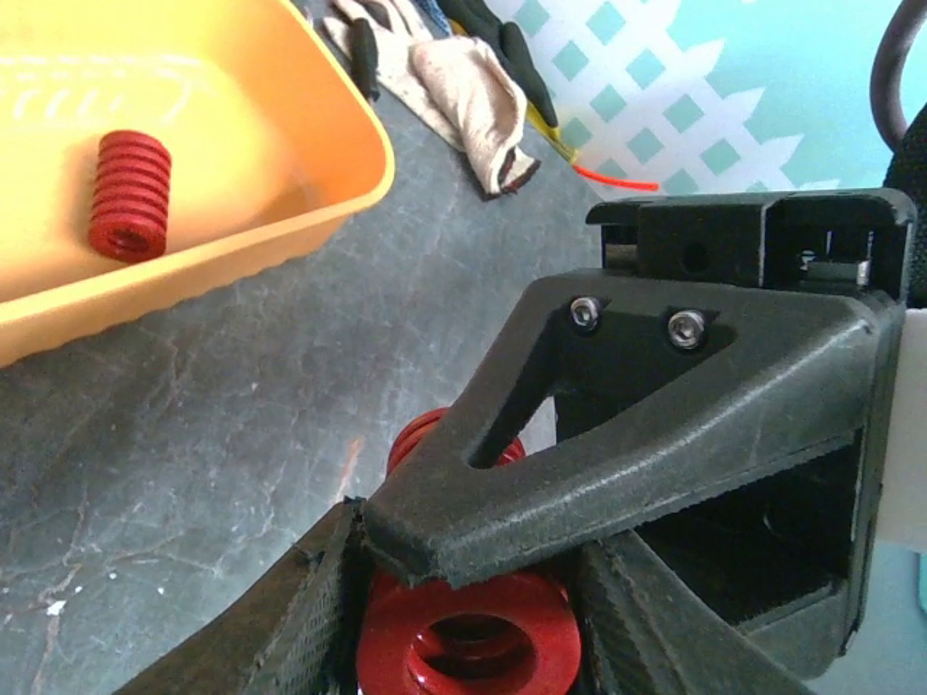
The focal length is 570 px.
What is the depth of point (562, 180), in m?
0.560
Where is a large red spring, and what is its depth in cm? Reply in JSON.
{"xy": [500, 636], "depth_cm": 8.0}
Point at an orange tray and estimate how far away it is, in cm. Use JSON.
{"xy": [278, 148], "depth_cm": 33.7}
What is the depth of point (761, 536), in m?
0.110
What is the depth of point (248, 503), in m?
0.240
